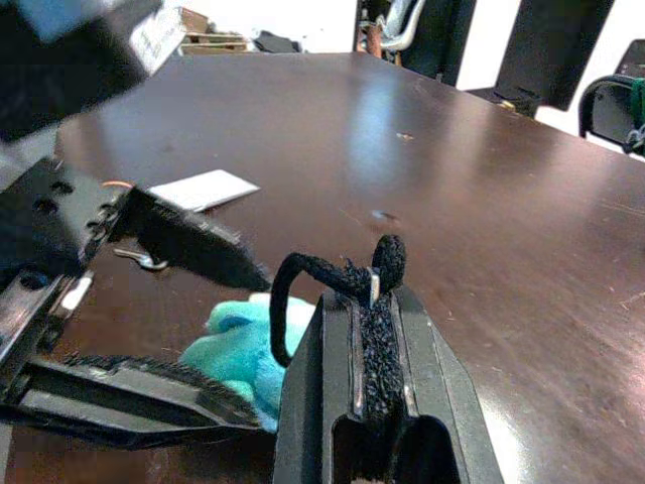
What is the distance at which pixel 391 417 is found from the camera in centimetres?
6.8

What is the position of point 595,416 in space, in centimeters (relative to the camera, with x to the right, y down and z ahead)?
(13.9, 9.1, 20.6)

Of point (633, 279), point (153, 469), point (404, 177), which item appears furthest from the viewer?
point (404, 177)

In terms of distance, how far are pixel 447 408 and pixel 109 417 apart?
9.8 cm

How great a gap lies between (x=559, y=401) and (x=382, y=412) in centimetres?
19.4

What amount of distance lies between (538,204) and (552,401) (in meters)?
0.25

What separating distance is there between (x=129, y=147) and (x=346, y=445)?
471mm

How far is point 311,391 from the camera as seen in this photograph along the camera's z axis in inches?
2.78

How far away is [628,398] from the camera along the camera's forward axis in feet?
0.71

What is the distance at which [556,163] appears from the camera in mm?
504

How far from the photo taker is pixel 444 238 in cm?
34.4

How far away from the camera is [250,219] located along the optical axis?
0.35m

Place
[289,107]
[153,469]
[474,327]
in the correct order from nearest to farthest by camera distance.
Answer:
[153,469] → [474,327] → [289,107]

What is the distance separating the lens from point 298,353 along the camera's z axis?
3.10 inches

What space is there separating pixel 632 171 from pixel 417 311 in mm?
550

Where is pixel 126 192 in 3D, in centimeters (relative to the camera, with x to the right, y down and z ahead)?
(-7.9, -1.9, 16.5)

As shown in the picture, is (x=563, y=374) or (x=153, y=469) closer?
(x=153, y=469)

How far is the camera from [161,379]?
0.416 feet

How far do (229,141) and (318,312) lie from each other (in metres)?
0.44

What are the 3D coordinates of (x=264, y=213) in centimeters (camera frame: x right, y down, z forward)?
(-5.0, -2.2, 36.0)

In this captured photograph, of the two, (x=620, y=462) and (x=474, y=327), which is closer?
(x=620, y=462)

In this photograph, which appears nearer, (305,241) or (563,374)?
(563,374)

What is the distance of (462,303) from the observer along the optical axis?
10.89 inches
